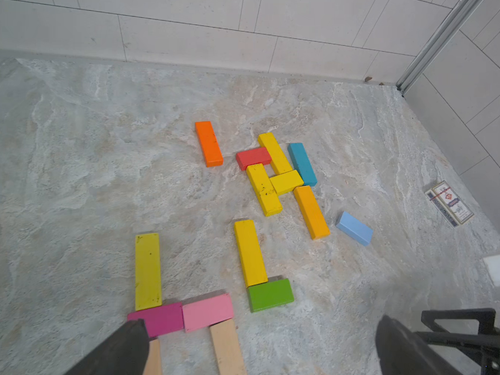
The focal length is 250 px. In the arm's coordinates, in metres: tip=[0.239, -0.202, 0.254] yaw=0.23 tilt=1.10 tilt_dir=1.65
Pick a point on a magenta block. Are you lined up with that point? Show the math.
Magenta block: pixel (156, 317)
Spot straight below the gripper: (206, 356)
Gap right in the image ≈ -0.064 m
Gap up in the image ≈ 0.035 m
Image right, in the arm's axes = (cos(yaw), sin(yaw)) = (cos(0.23), sin(0.23)) = (0.974, 0.228)
Image up, in the arm's axes = (-sin(yaw), cos(yaw)) = (-0.228, 0.974)
Move = gap right * image right + gap up * image up = -0.064 * (0.974, 0.228) + 0.035 * (-0.228, 0.974) = (-0.070, 0.019) m
Target = tip + move = (0.239, -0.202) + (-0.070, 0.019) = (0.169, -0.183) m
Distance to move = sqrt((-0.070)^2 + 0.019^2) = 0.073 m
Lined up (within 0.02 m)? 0.073 >= 0.02, so no
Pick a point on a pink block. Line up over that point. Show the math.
Pink block: pixel (207, 310)
Spot straight below the gripper: (206, 356)
Gap right in the image ≈ -0.005 m
Gap up in the image ≈ 0.045 m
Image right, in the arm's axes = (cos(yaw), sin(yaw)) = (cos(0.23), sin(0.23)) = (0.974, 0.228)
Image up, in the arm's axes = (-sin(yaw), cos(yaw)) = (-0.228, 0.974)
Move = gap right * image right + gap up * image up = -0.005 * (0.974, 0.228) + 0.045 * (-0.228, 0.974) = (-0.015, 0.043) m
Target = tip + move = (0.239, -0.202) + (-0.015, 0.043) = (0.224, -0.159) m
Distance to move = sqrt((-0.015)^2 + 0.043^2) = 0.046 m
Already lined up (within 0.02 m)? 0.046 >= 0.02, so no
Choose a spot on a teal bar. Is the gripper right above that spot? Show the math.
Teal bar: pixel (302, 162)
Spot straight below the gripper: (206, 356)
Gap right in the image ≈ 0.138 m
Gap up in the image ≈ 0.288 m
Image right, in the arm's axes = (cos(yaw), sin(yaw)) = (cos(0.23), sin(0.23)) = (0.974, 0.228)
Image up, in the arm's axes = (-sin(yaw), cos(yaw)) = (-0.228, 0.974)
Move = gap right * image right + gap up * image up = 0.138 * (0.974, 0.228) + 0.288 * (-0.228, 0.974) = (0.069, 0.312) m
Target = tip + move = (0.239, -0.202) + (0.069, 0.312) = (0.308, 0.110) m
Distance to move = sqrt(0.069^2 + 0.312^2) = 0.320 m
Lined up (within 0.02 m)? 0.320 >= 0.02, so no
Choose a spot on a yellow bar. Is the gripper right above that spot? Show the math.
Yellow bar: pixel (250, 253)
Spot straight below the gripper: (206, 356)
Gap right in the image ≈ 0.046 m
Gap up in the image ≈ 0.118 m
Image right, in the arm's axes = (cos(yaw), sin(yaw)) = (cos(0.23), sin(0.23)) = (0.974, 0.228)
Image up, in the arm's axes = (-sin(yaw), cos(yaw)) = (-0.228, 0.974)
Move = gap right * image right + gap up * image up = 0.046 * (0.974, 0.228) + 0.118 * (-0.228, 0.974) = (0.018, 0.125) m
Target = tip + move = (0.239, -0.202) + (0.018, 0.125) = (0.257, -0.077) m
Distance to move = sqrt(0.018^2 + 0.125^2) = 0.126 m
Lined up (within 0.02 m)? 0.126 >= 0.02, so no
